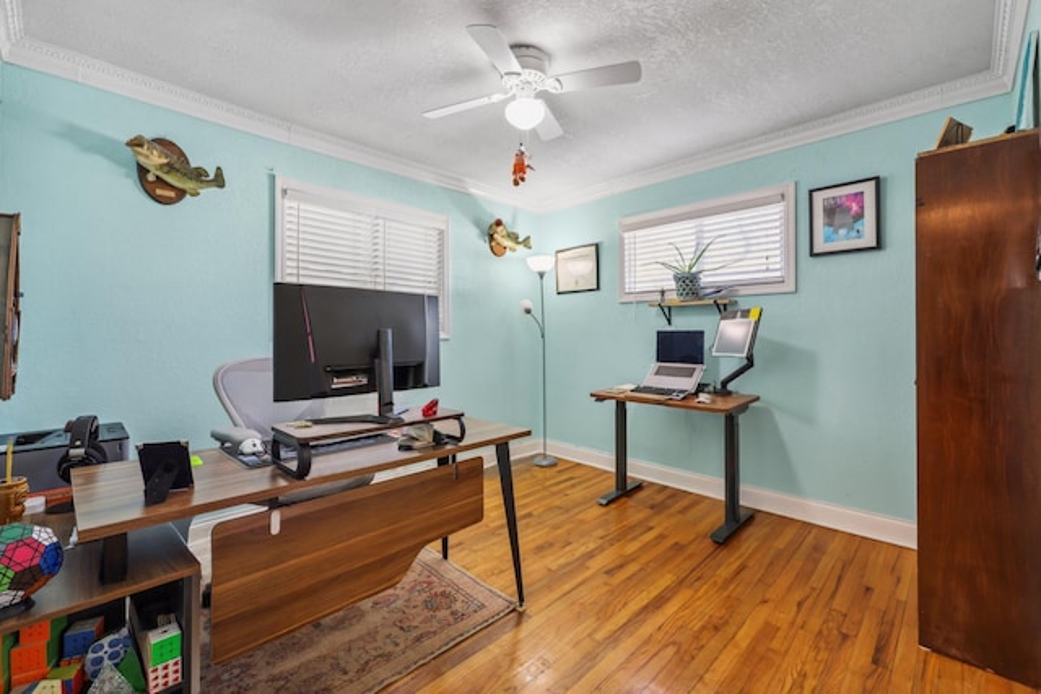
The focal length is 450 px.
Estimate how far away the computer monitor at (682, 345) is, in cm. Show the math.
Endpoints: (655, 347), (704, 347)
Actual span ≈ 33.6 cm
Span in the image = 704 - 655 = 49 px
Distance from the camera = focal length × actual span / span in the image = 450 × 33.6 / 49 = 308.6 cm
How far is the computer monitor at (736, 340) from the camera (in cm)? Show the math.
Endpoints: (714, 338), (754, 338)
Actual span ≈ 24.9 cm
Span in the image = 754 - 714 = 40 px
Distance from the camera = focal length × actual span / span in the image = 450 × 24.9 / 40 = 280.1 cm
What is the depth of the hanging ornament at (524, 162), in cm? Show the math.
Endpoints: (522, 143), (515, 186)
Actual span ≈ 20.1 cm
Span in the image = √((522 - 515)² + (186 - 143)²) = 44 px
Distance from the camera = focal length × actual span / span in the image = 450 × 20.1 / 44 = 205.6 cm
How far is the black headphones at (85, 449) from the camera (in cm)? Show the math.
Endpoints: (70, 420), (70, 483)
Actual span ≈ 21.7 cm
Span in the image = 483 - 420 = 63 px
Distance from the camera = focal length × actual span / span in the image = 450 × 21.7 / 63 = 155.0 cm
